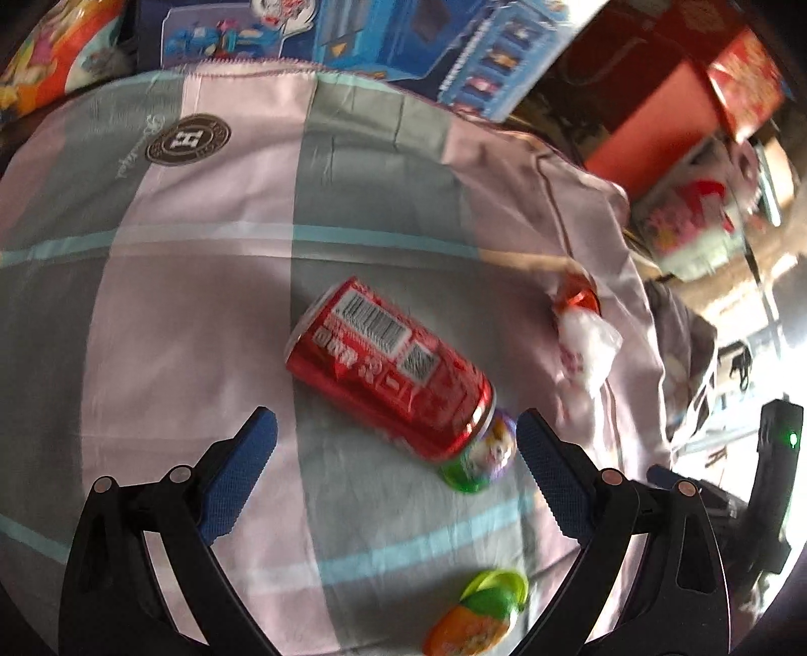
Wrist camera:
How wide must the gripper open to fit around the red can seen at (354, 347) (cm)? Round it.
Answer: It's about 5 cm across.
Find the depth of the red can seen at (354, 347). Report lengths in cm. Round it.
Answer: About 13 cm from the camera.
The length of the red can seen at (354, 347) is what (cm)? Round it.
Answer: 9 cm.
